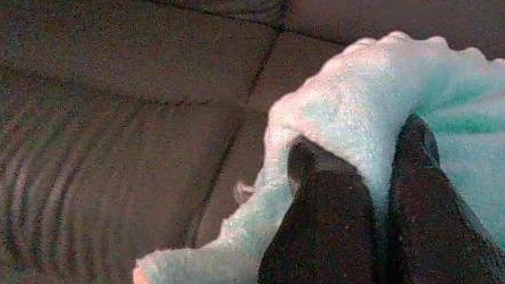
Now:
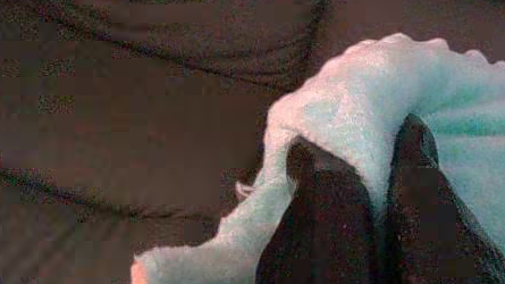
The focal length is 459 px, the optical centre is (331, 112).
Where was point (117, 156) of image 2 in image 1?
[142, 68]
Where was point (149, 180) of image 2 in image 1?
[170, 83]
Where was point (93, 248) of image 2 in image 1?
[137, 125]
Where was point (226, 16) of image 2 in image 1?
out of view
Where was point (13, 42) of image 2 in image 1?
out of view
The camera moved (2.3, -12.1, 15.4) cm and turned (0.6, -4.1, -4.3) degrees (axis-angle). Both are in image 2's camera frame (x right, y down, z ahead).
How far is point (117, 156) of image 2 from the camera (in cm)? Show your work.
Match in image 1: (142, 68)
Lens distortion: small
Corrected for the turn = (142, 68) rotated by (-0.6, 4.1, 4.3) degrees = (183, 61)
Disparity in y = 61 − 156 = -95 px
Pixels from centre = 61 − 112 = -51 px
Depth = (focal length × move down − pixels from centre × move ahead) / disparity = (459 × (-12.1) − (-51) × 15.4) / (-95) = (-5553.9 − (-785.4)) / (-95) = -4768.5 / (-95) = 50.2 cm
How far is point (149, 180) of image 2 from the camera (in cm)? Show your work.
Match in image 1: (170, 83)
Lens distortion: small
Corrected for the turn = (170, 83) rotated by (-0.6, 4.1, 4.3) degrees = (208, 78)
Disparity in y = 78 − 180 = -102 px
Pixels from centre = 78 − 112 = -34 px
Depth = (focal length × move down − pixels from centre × move ahead) / disparity = (459 × (-12.1) − (-34) × 15.4) / (-102) = (-5553.9 − (-523.6)) / (-102) = -5030.3 / (-102) = 49.3 cm
